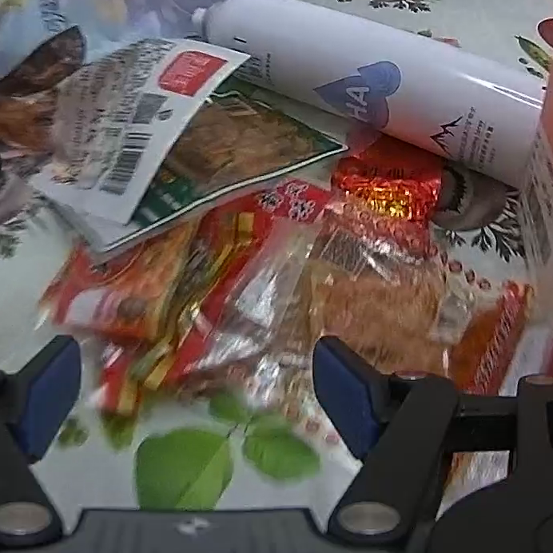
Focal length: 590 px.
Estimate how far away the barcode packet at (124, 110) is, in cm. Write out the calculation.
Physical span ~ 10.6 cm
Edges: (59, 202), (175, 40)
Span in the image = sqrt((175 - 59)**2 + (202 - 40)**2) = 199 px
Distance from the camera = focal length * physical span / span in the image = 590 * 10.6 / 199 = 31.4 cm
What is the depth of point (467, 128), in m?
0.269
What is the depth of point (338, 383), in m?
0.110
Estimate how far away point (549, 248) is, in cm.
21.4
